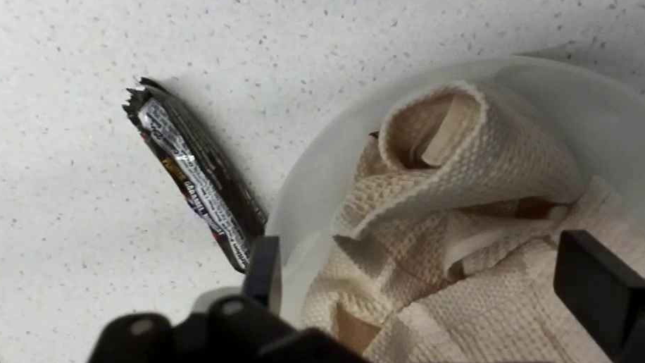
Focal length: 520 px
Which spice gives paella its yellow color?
Saffron
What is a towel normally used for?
It is normally used for drying or wiping things.
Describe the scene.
A crumpled beige cloth sits in a pale, translucent bowl on a white speckled surface. A small item in a dark, shiny wrapper lies to the left of the bowl. Black gripper parts show along the lower edge and right side of the view.
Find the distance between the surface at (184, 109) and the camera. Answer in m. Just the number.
0.29
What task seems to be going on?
The gripper seems to be reaching toward the cloth in the bowl, perhaps to pick it up.
